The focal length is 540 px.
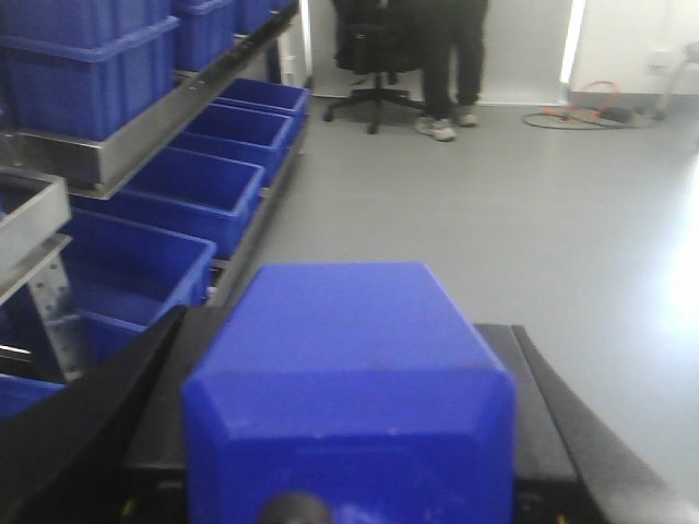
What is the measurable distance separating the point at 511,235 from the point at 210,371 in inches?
81.69

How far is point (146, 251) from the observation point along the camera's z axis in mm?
1354

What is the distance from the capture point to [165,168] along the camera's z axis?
5.720 ft

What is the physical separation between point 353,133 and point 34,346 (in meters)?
2.261

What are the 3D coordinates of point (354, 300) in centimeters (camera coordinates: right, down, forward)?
(0.3, 1.1, 9.4)

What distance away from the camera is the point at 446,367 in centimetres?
7.3

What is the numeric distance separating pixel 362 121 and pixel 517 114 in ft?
3.029

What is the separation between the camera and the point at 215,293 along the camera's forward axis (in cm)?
139.1

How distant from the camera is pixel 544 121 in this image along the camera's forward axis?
3.076m

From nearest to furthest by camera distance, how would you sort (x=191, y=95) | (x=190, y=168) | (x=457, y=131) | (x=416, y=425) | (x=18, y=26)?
(x=416, y=425) < (x=18, y=26) < (x=191, y=95) < (x=190, y=168) < (x=457, y=131)

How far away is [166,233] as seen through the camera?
1319 mm

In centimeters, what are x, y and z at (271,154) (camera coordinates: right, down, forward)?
(-22.8, -27.9, 185.0)

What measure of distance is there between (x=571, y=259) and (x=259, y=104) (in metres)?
1.338

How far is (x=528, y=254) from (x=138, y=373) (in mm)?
1958

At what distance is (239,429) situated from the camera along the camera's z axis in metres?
0.063

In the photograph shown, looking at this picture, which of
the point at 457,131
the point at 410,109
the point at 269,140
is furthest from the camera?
the point at 410,109

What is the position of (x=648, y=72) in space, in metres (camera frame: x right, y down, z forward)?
(1.770, -0.929, 3.098)

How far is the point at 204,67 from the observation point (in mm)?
1287

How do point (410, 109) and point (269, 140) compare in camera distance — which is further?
point (410, 109)

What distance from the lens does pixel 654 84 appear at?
3118 millimetres

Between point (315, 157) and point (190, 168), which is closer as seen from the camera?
point (190, 168)

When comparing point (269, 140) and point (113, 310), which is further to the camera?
point (269, 140)

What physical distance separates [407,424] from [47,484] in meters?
0.041
